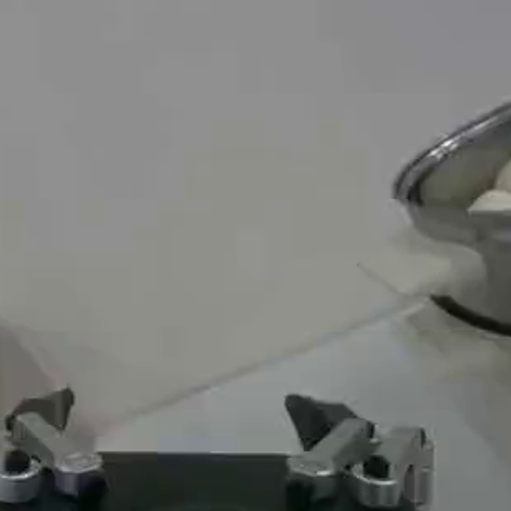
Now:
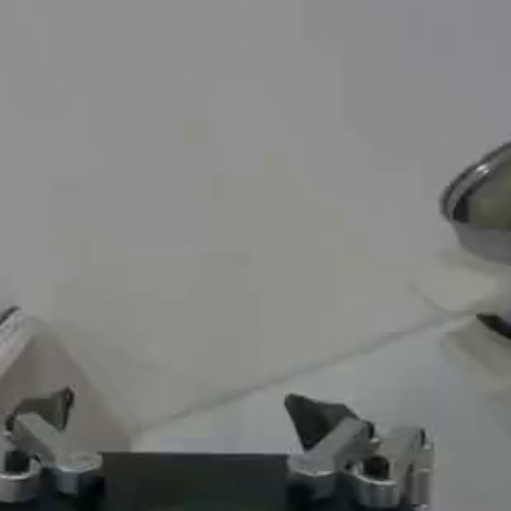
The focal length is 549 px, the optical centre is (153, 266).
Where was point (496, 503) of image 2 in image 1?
[454, 485]
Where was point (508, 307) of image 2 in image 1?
[460, 288]
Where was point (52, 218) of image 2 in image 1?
[7, 212]
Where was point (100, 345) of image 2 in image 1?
[60, 342]
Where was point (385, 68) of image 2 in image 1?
[341, 57]
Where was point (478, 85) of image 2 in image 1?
[431, 73]
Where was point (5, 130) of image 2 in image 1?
out of view
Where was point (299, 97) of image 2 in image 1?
[256, 85]
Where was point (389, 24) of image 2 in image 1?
[343, 11]
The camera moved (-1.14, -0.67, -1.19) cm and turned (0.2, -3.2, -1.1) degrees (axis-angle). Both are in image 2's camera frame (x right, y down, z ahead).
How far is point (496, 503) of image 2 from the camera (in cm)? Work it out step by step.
In image 1: (454, 485)
Lens distortion: small
Corrected for the turn = (454, 485) rotated by (-0.2, 3.2, 1.1) degrees = (491, 501)
Disparity in x = 491 - 496 = -5 px, too small to triangulate
Estimated depth ≈ 40.6 cm
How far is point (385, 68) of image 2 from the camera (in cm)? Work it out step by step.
In image 1: (341, 57)
Lens distortion: small
Corrected for the turn = (341, 57) rotated by (-0.2, 3.2, 1.1) degrees = (380, 59)
Disparity in y = 59 - 68 = -9 px, too small to triangulate
Estimated depth ≈ 60.6 cm
